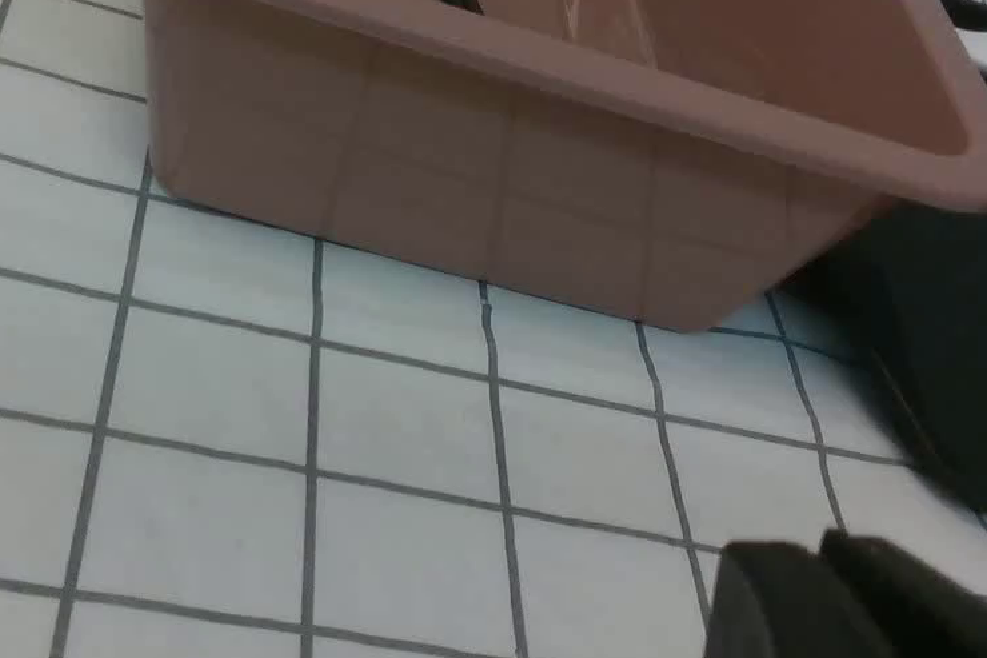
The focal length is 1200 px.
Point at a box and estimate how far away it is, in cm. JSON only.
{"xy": [551, 167], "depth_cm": 28.7}
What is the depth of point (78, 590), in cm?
23.4
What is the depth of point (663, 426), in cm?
31.8
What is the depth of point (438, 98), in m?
0.27
